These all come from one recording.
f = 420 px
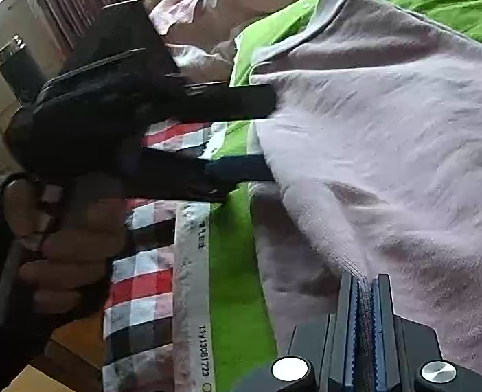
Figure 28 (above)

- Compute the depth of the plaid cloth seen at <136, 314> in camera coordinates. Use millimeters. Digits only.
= 558
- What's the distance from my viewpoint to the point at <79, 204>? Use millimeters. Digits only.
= 235
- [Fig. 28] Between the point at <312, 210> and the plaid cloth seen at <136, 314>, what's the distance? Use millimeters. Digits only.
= 417
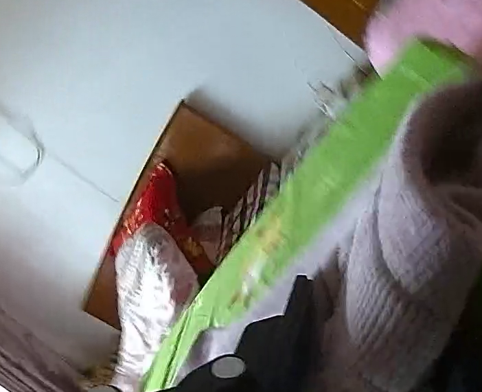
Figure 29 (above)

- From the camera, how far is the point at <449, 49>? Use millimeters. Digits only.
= 402
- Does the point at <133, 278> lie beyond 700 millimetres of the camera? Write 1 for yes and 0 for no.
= 1
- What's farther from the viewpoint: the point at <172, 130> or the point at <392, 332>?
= point at <172, 130>
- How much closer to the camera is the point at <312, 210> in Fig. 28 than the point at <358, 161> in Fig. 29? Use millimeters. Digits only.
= 201
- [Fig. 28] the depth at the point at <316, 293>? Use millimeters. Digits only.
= 214
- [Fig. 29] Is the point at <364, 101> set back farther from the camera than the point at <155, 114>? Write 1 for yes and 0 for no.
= 0
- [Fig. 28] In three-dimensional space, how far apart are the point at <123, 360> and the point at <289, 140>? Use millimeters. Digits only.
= 401
